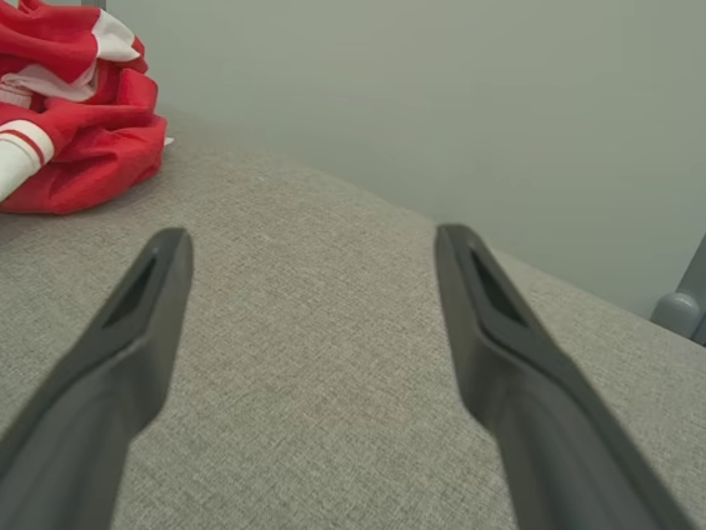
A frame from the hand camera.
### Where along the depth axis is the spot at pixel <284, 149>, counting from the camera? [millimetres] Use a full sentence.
In camera coordinates, the spot at pixel <284, 149> has a depth of 862 millimetres.

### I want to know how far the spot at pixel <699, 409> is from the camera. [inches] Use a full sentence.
The range from the camera to the spot at pixel <699, 409> is 13 inches.

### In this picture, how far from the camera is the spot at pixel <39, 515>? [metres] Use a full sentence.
From where the picture was taken, the spot at pixel <39, 515> is about 0.06 metres away.

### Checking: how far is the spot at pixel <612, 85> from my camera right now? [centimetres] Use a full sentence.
The camera is separated from the spot at pixel <612, 85> by 61 centimetres.

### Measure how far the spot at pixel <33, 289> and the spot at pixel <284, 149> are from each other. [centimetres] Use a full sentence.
Going straight from the spot at pixel <33, 289> to the spot at pixel <284, 149> covers 60 centimetres.

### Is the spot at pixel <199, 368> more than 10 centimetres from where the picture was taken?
Yes

